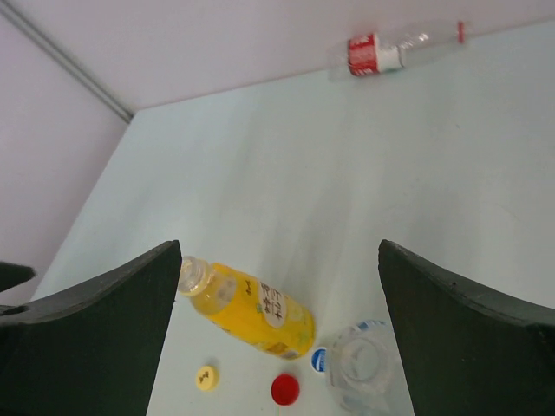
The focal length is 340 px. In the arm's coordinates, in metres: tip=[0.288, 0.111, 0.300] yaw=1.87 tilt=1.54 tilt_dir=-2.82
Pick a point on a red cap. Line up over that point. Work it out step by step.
Red cap: at (286, 389)
Going straight down, the gripper lands at: (401, 372)
Gap right in the picture ≈ -0.129 m
Gap up in the picture ≈ -0.008 m
Picture right, in the arm's axes = (cos(yaw), sin(yaw)) = (cos(1.87), sin(1.87)) = (-0.295, 0.956)
Picture up, in the arm's axes = (-sin(yaw), cos(yaw)) = (-0.956, -0.295)
Move = gap right × picture right + gap up × picture up = -0.129 × (-0.295, 0.956) + (-0.008) × (-0.956, -0.295) = (0.046, -0.121) m
Target = tip + move = (0.288, 0.111) + (0.046, -0.121) = (0.334, -0.010) m
Distance to move = √(0.046² + (-0.121)²) = 0.129 m
Lined up to begin with (within 0.02 m)? 0.129 ≥ 0.02, so no
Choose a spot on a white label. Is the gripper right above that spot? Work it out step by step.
White label: at (272, 299)
Going straight down, the gripper lands at: (401, 372)
Gap right in the picture ≈ -0.093 m
Gap up in the picture ≈ 0.055 m
Picture right, in the arm's axes = (cos(yaw), sin(yaw)) = (cos(1.87), sin(1.87)) = (-0.295, 0.956)
Picture up, in the arm's axes = (-sin(yaw), cos(yaw)) = (-0.956, -0.295)
Move = gap right × picture right + gap up × picture up = -0.093 × (-0.295, 0.956) + 0.055 × (-0.956, -0.295) = (-0.025, -0.105) m
Target = tip + move = (0.288, 0.111) + (-0.025, -0.105) = (0.263, 0.006) m
Distance to move = √((-0.025)² + (-0.105)²) = 0.108 m
Lined up (within 0.02 m)? 0.108 ≥ 0.02, so no
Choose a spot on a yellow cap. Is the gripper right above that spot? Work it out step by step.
Yellow cap: at (206, 376)
Going straight down, the gripper lands at: (401, 372)
Gap right in the picture ≈ -0.244 m
Gap up in the picture ≈ 0.014 m
Picture right, in the arm's axes = (cos(yaw), sin(yaw)) = (cos(1.87), sin(1.87)) = (-0.295, 0.956)
Picture up, in the arm's axes = (-sin(yaw), cos(yaw)) = (-0.956, -0.295)
Move = gap right × picture right + gap up × picture up = -0.244 × (-0.295, 0.956) + 0.014 × (-0.956, -0.295) = (0.059, -0.237) m
Target = tip + move = (0.288, 0.111) + (0.059, -0.237) = (0.347, -0.126) m
Distance to move = √(0.059² + (-0.237)²) = 0.244 m
Lined up (within 0.02 m)? 0.244 ≥ 0.02, so no
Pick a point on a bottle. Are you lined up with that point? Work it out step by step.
Bottle: at (249, 309)
Going straight down, the gripper lands at: (401, 372)
Gap right in the picture ≈ -0.100 m
Gap up in the picture ≈ 0.035 m
Picture right, in the arm's axes = (cos(yaw), sin(yaw)) = (cos(1.87), sin(1.87)) = (-0.295, 0.956)
Picture up, in the arm's axes = (-sin(yaw), cos(yaw)) = (-0.956, -0.295)
Move = gap right × picture right + gap up × picture up = -0.100 × (-0.295, 0.956) + 0.035 × (-0.956, -0.295) = (-0.004, -0.106) m
Target = tip + move = (0.288, 0.111) + (-0.004, -0.106) = (0.284, 0.005) m
Distance to move = √((-0.004)² + (-0.106)²) = 0.106 m
Lined up (within 0.02 m)? 0.106 ≥ 0.02, so no
